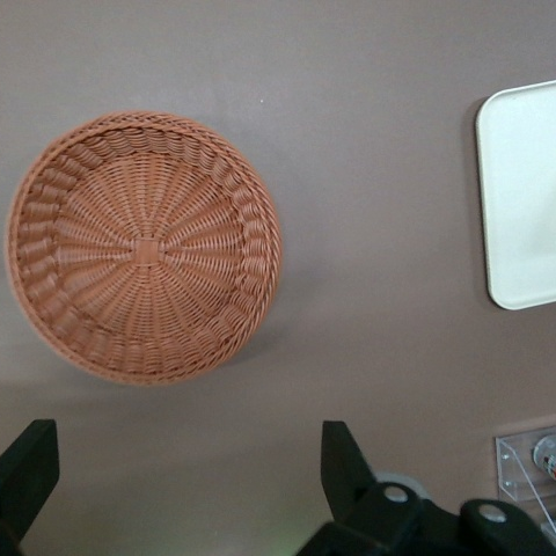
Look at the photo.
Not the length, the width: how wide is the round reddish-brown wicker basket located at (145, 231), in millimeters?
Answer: 294 millimeters
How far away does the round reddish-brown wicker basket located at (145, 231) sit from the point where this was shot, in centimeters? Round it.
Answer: 52 centimeters
